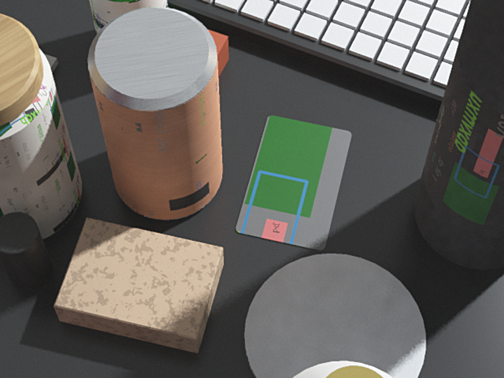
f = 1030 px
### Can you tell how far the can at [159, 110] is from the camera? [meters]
0.509 metres

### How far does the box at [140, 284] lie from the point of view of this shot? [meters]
0.566 metres

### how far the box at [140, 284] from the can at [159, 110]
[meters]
0.109 metres

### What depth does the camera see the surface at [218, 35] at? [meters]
0.651 metres

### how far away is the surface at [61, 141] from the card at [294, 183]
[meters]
0.148 metres

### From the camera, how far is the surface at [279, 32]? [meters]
0.665 metres

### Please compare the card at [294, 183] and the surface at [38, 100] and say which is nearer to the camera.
the surface at [38, 100]

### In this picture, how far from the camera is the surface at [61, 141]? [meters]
0.553 metres

